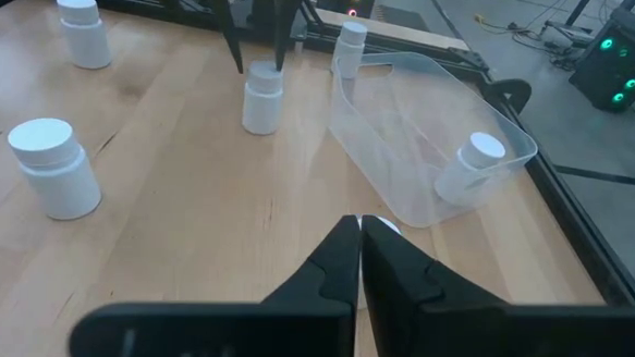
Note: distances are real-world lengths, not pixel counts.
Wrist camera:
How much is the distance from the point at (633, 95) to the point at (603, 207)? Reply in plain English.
Straight-line distance, the point at (633, 95) to the point at (603, 207): 54.6 inches.
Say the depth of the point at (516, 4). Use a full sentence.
The depth of the point at (516, 4) is 164.6 inches.
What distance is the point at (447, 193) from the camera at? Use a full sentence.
The estimated depth of the point at (447, 193) from the camera is 13.2 inches.
